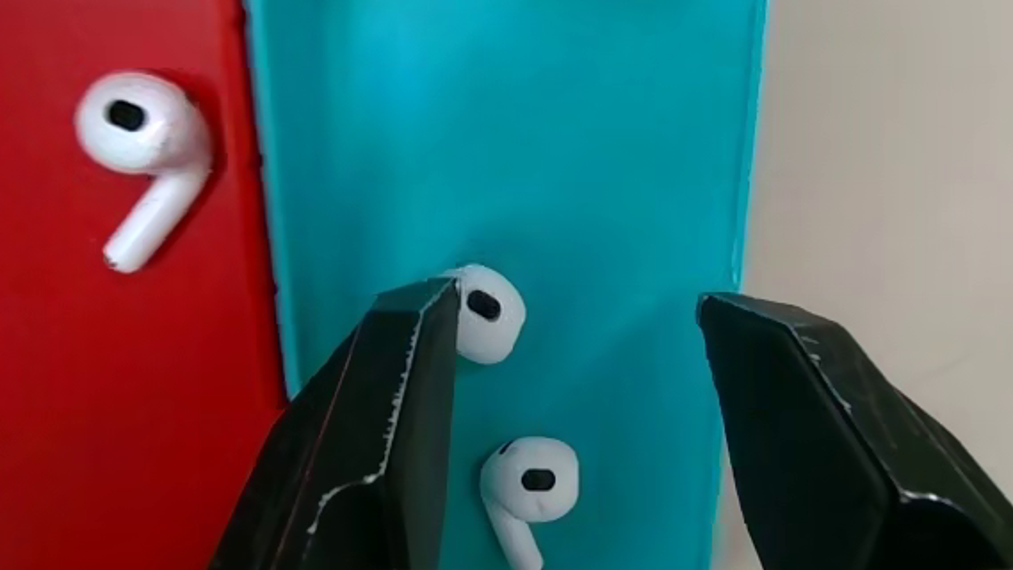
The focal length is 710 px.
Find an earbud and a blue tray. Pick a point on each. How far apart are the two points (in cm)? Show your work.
Earbud: at (139, 125), depth ≈ 10.1 cm
Blue tray: at (508, 52), depth ≈ 10.9 cm
Gap in the image plane ≈ 5.5 cm
Depth gap = 10.9 − 10.1 = 0.8 cm
Total distance = √(gap in the image plane² + depth gap²) = √(5.5² + 0.8²) = 5.6 cm
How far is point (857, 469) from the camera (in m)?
0.06
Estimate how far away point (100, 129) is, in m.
0.10
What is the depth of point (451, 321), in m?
0.10
